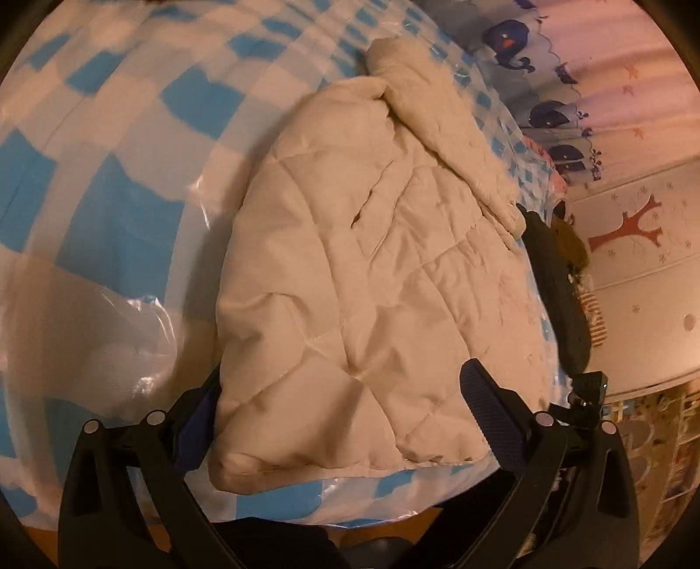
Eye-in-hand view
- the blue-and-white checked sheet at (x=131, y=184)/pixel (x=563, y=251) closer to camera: the blue-and-white checked sheet at (x=131, y=184)
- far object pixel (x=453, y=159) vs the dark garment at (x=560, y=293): the dark garment at (x=560, y=293)
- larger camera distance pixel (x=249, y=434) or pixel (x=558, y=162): pixel (x=558, y=162)
